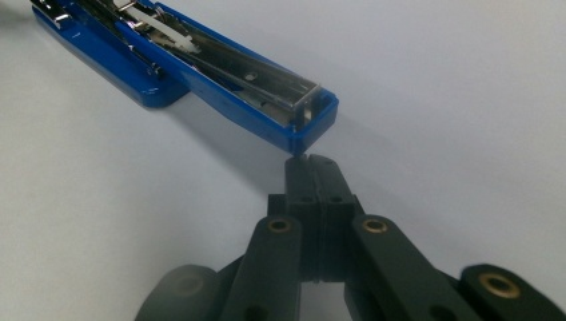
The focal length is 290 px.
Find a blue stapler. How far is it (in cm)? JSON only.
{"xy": [162, 56], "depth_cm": 12.3}
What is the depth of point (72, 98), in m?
0.152
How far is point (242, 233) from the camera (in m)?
0.114
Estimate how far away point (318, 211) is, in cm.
7.5
